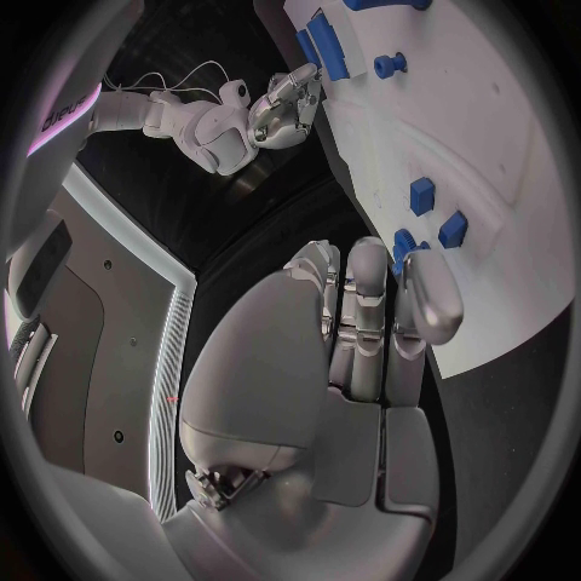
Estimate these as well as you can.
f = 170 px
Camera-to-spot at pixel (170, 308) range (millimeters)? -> Looks like 1218 mm.
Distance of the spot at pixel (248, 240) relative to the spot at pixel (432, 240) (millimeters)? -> Best guess: 1134 mm.
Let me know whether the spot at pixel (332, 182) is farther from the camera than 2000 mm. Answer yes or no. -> No.
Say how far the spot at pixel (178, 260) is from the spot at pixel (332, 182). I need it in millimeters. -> Straight line: 1405 mm.
